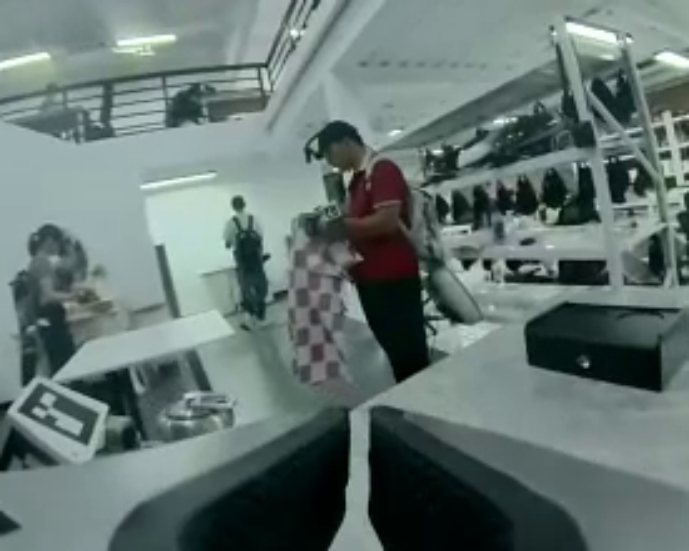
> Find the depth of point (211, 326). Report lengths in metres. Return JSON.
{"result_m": 1.624}
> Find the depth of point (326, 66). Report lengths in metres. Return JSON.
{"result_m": 2.892}
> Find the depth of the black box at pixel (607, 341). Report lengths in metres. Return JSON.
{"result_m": 0.492}
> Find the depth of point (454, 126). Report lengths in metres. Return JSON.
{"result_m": 2.413}
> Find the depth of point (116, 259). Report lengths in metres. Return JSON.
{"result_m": 3.255}
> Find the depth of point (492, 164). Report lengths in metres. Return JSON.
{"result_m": 1.801}
